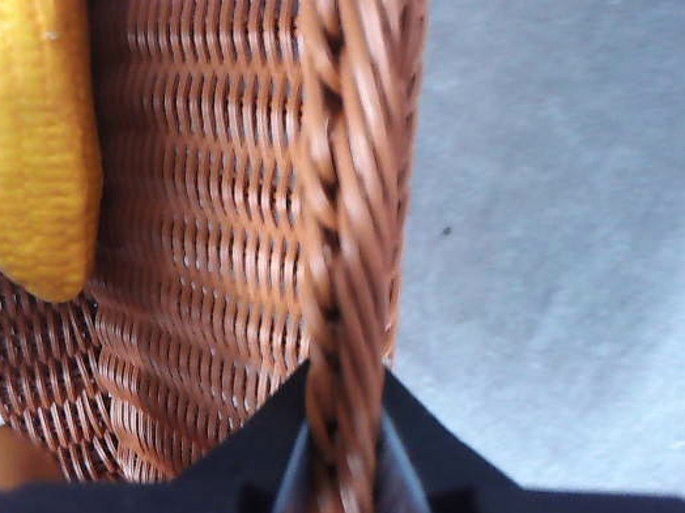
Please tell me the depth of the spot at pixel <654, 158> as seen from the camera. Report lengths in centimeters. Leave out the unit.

23.7

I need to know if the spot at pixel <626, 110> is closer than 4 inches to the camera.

no

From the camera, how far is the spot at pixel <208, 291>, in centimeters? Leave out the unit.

20.1

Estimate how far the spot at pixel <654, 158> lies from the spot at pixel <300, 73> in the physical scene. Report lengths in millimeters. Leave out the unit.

155

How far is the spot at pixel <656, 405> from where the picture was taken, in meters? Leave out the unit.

0.257

